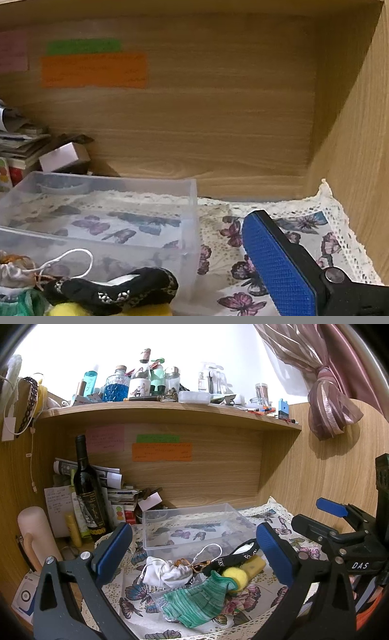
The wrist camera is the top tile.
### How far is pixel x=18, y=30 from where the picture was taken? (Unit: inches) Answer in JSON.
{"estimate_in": 16.6}

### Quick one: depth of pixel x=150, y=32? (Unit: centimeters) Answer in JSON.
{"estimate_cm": 44.5}

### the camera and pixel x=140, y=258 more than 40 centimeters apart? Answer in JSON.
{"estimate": false}

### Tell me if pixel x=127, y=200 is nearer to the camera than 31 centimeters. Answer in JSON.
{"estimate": false}

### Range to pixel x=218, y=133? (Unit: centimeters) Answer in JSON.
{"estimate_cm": 50.4}

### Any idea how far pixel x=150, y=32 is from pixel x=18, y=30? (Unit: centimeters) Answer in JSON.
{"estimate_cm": 24.9}

